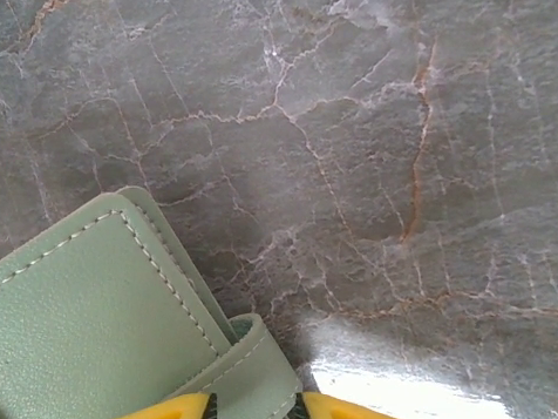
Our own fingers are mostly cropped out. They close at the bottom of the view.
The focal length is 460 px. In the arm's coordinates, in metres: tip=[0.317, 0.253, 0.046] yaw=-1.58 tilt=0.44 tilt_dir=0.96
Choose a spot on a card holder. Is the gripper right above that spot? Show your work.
Card holder: at (50, 326)
Where the gripper would land: (271, 390)
Gap right in the image ~ -0.037 m
Gap up in the image ~ 0.020 m
Image right, in the arm's axes = (cos(yaw), sin(yaw)) = (cos(-1.58), sin(-1.58)) = (-0.009, -1.000)
Image up, in the arm's axes = (-sin(yaw), cos(yaw)) = (1.000, -0.009)
Move = gap right * image right + gap up * image up = -0.037 * (-0.009, -1.000) + 0.020 * (1.000, -0.009) = (0.020, 0.037) m
Target = tip + move = (0.317, 0.253) + (0.020, 0.037) = (0.337, 0.290) m
Length of the move = sqrt(0.020**2 + 0.037**2) = 0.042 m
Lined up (within 0.02 m)? 0.042 >= 0.02, so no
